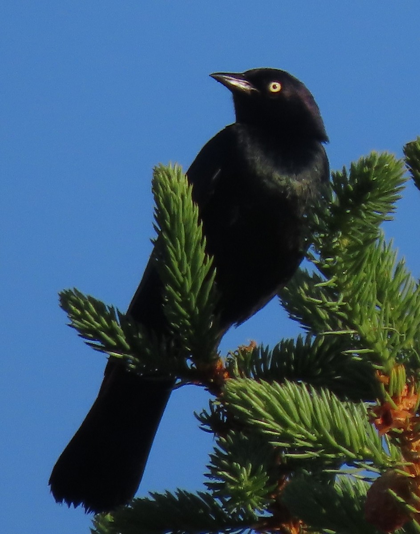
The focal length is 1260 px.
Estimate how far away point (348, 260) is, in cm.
33.2
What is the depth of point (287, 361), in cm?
38.5
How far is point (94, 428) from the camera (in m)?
0.51
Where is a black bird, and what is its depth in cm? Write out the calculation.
Position in the image: (244, 254)
Endpoints: (84, 504), (305, 87)
Size in the image = √((305 − 84)² + (504 − 87)²) = 472 px
Physical size ≈ 20.5 cm
Depth = focal length × physical size / size in the image = 1260 × 20.5 / 472 = 54.7 cm
